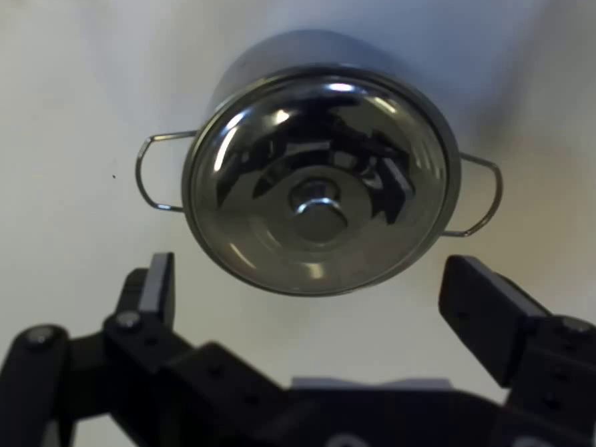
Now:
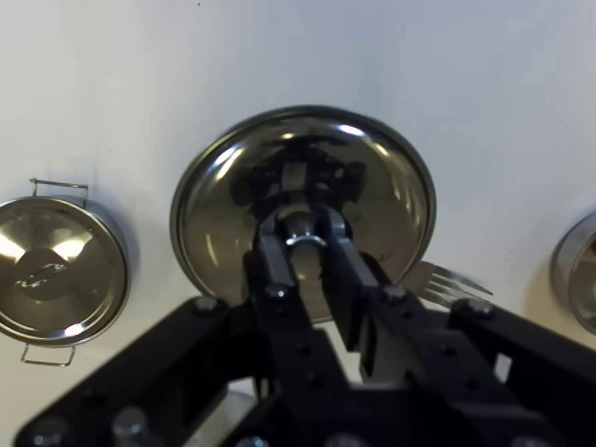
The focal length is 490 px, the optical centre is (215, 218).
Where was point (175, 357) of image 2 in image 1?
on the gripper
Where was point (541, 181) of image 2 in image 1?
out of view
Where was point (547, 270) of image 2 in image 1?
out of view
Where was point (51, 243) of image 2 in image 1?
out of view
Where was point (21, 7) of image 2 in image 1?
out of view
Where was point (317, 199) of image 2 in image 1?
moved
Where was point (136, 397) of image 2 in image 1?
on the gripper
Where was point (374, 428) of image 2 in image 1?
on the gripper
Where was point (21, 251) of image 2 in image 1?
out of view
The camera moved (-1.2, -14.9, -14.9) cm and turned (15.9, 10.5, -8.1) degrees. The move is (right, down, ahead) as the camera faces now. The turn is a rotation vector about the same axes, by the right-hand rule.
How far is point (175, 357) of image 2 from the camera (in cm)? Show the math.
In image 1: it moves with the camera, so can't triangulate
Depth ≈ 10.1 cm
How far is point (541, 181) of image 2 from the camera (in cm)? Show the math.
In image 1: out of view, so can't triangulate
Depth ≈ 33.3 cm
